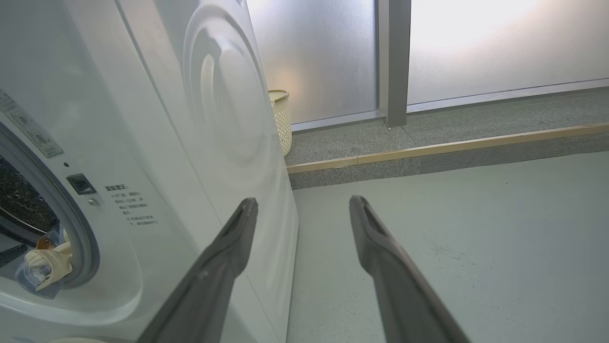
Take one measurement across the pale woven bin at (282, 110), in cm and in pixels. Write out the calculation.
Actual size: about 24.6 cm
Endpoints: (278, 90), (291, 146)
Apparent size = sqrt((291 - 278)^2 + (146 - 90)^2) = 57 px
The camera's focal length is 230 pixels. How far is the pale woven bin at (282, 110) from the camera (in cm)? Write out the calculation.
Distance from the camera = focal length * actual size / apparent size = 230 * 24.6 / 57 = 99.3 cm
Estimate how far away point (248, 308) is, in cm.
34.8
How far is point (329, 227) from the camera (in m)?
0.809
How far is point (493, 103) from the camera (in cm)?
114.8
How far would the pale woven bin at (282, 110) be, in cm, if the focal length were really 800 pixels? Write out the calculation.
Distance from the camera = focal length * actual size / apparent size = 800 * 24.6 / 57 = 345.3 cm
